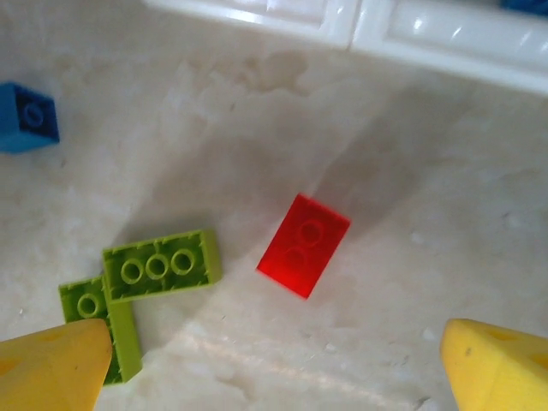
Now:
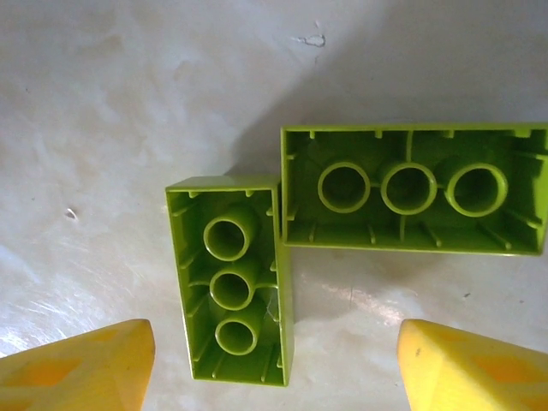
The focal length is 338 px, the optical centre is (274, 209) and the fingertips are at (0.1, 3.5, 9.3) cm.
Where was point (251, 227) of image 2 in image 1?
[99, 298]
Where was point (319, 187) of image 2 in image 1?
[122, 273]
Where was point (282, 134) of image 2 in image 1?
[102, 253]
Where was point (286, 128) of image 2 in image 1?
[103, 250]
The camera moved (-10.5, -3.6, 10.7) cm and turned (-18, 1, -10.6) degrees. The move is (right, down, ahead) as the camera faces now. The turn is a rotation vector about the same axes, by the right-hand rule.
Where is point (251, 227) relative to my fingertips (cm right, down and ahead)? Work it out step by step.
Match in image 1: (99, 298)
Lens distortion: small
Corrected for the turn = (99, 298) rotated by (18, -1, 10.6) degrees = (91, 157)
Shift in x = 91 − 251 = -160 px
Pixels from centre = 91 − 274 = -183 px
Depth = (focal length × move right − pixels from centre × move ahead) / shift = (338 × (-10.5) − (-183) × 10.7) / (-160) = (-3549 − (-1958.1)) / (-160) = -1590.9 / (-160) = 9.9 cm
Right of the camera = (x − centre x) × depth / focal length = (251 − 274) × 9.9 / 338 = -0.7 cm
Down from the camera = (y − centre y) × depth / focal length = (227 − 209) × 9.9 / 338 = 0.5 cm
Offset = (right, down, depth) − fingertips = (-0.7, 0.5, 9.9) − (0.1, 3.5, 9.3) = (-0.8, -3.0, 0.6) cm
Between the fingers? no
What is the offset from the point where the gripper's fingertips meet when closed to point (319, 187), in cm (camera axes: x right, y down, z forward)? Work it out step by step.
Match in image 1: (122, 273)
Lens distortion: small
Corrected for the turn = (122, 273) rotated by (18, -1, 10.6) degrees = (115, 136)
Shift in x = 115 − 319 = -204 px
Pixels from centre = 115 − 274 = -159 px
Depth = (focal length × move right − pixels from centre × move ahead) / shift = (338 × (-10.5) − (-159) × 10.7) / (-204) = (-3549 − (-1701.3)) / (-204) = -1847.7 / (-204) = 9.1 cm
Right of the camera = (x − centre x) × depth / focal length = (319 − 274) × 9.1 / 338 = 1.2 cm
Down from the camera = (y − centre y) × depth / focal length = (187 − 209) × 9.1 / 338 = -0.6 cm
Offset = (right, down, depth) − fingertips = (1.2, -0.6, 9.1) − (0.1, 3.5, 9.3) = (1.1, -4.1, -0.2) cm
Between the fingers? no
